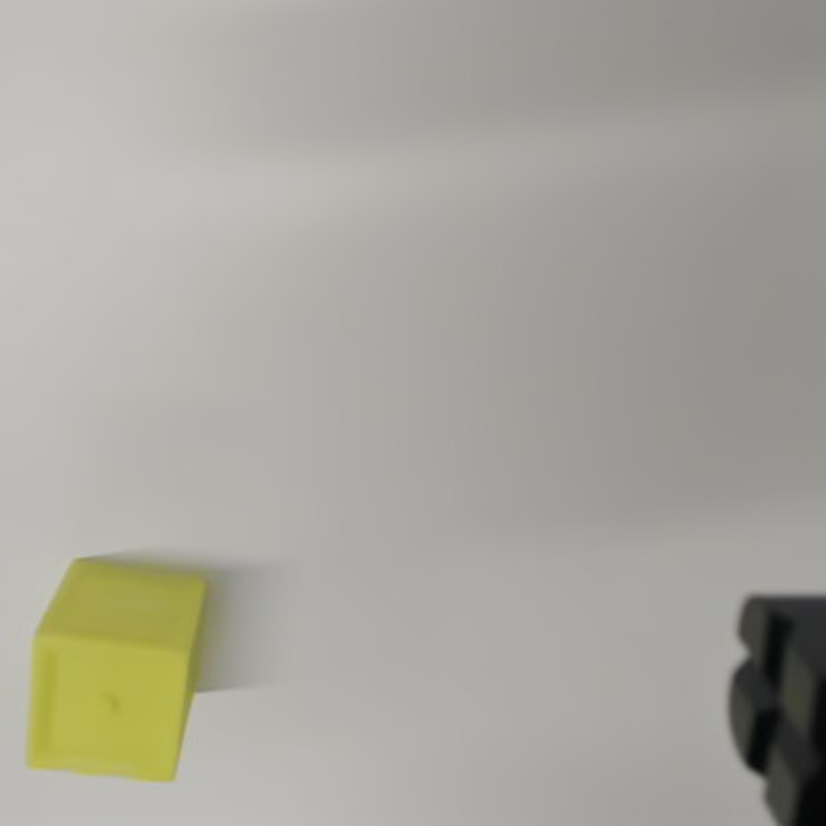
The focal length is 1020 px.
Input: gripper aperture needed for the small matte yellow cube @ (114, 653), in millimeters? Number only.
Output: 55
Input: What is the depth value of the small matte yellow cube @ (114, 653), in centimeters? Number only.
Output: 35.3
